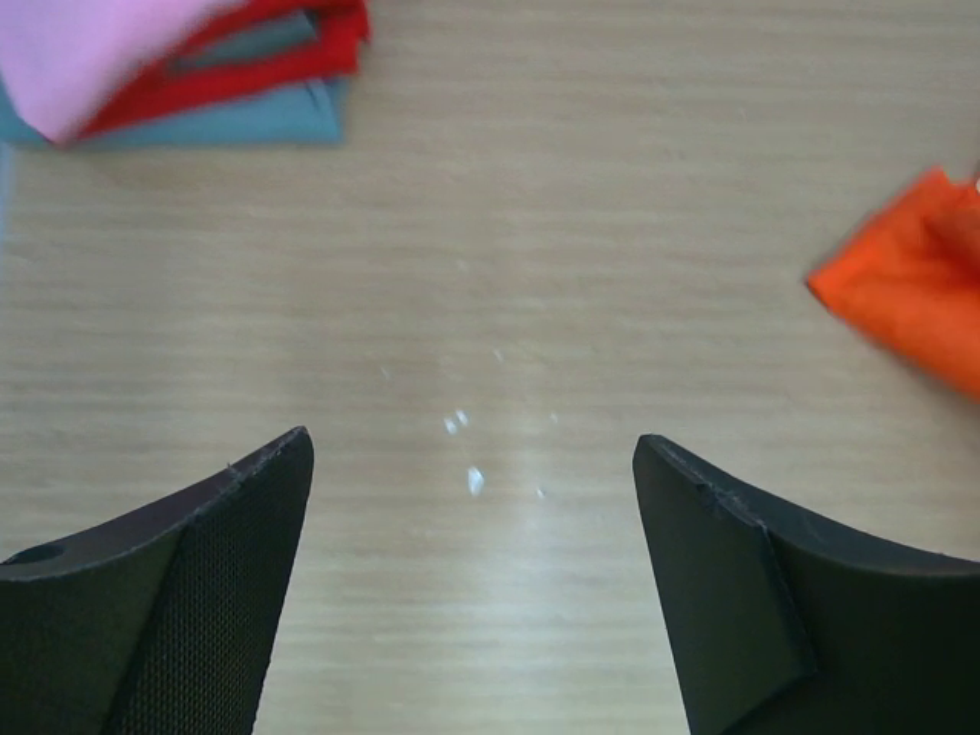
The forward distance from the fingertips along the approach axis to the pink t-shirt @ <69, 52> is 27.6 cm.
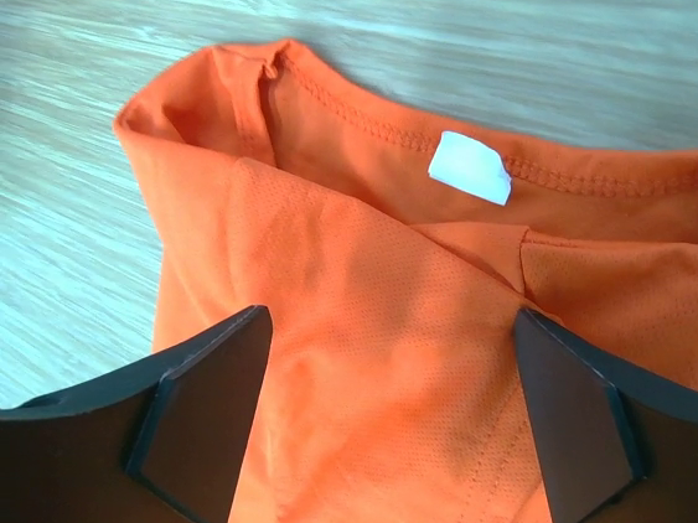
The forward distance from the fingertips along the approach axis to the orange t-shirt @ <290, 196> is 3.4 cm.
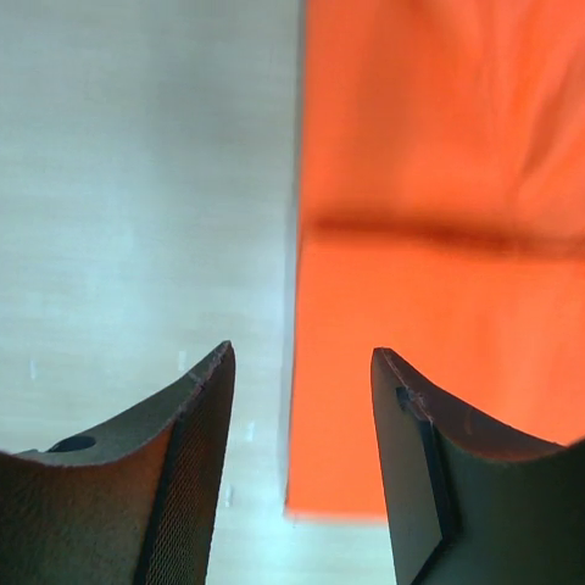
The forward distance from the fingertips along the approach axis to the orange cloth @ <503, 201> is 9.1 cm.
